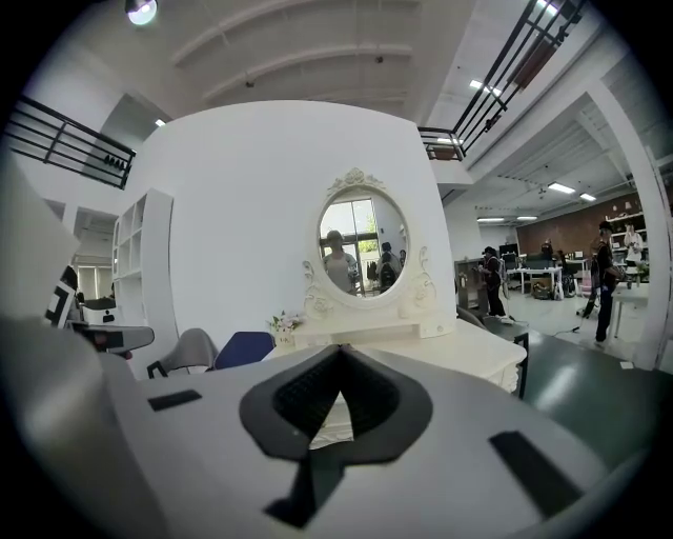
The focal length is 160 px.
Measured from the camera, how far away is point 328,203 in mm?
787

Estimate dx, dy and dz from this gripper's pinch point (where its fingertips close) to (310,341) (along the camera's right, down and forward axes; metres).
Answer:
(-0.114, 0.266, 0.544)

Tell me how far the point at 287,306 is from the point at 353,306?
1.179 ft

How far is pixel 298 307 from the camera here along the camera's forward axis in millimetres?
825

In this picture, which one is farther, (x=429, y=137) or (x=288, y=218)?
(x=429, y=137)

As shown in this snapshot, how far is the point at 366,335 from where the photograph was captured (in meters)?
0.73

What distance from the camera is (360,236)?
80.8 centimetres

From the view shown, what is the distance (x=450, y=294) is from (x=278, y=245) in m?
0.97

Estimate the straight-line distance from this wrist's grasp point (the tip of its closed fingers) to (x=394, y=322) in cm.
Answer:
62.4

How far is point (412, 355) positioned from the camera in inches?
19.90

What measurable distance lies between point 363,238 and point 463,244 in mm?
4034

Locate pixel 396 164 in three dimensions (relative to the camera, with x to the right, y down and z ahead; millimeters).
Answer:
(333, -591, 785)

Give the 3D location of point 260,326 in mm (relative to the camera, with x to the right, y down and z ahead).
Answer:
(-454, 340, 839)

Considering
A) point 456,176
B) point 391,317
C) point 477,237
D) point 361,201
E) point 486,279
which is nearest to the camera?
point 391,317

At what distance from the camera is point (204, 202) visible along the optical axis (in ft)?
2.89

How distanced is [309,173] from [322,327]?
2.711 feet

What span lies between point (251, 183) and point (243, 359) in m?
1.03

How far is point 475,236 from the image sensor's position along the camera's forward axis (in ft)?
11.22

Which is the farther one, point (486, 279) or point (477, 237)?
point (477, 237)

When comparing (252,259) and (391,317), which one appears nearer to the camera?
(391,317)

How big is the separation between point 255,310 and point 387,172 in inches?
42.67

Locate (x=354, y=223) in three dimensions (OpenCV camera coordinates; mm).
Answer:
(85, -232, 809)

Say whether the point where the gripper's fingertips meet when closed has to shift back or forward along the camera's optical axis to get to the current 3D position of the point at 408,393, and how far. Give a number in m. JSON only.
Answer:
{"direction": "back", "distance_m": 0.055}

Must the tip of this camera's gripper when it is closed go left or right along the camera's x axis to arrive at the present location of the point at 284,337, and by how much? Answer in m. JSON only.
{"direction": "left", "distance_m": 0.257}

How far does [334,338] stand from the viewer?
2.238 ft

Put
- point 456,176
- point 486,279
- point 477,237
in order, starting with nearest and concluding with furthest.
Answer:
point 456,176, point 486,279, point 477,237

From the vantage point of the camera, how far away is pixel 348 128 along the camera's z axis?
81.2 cm
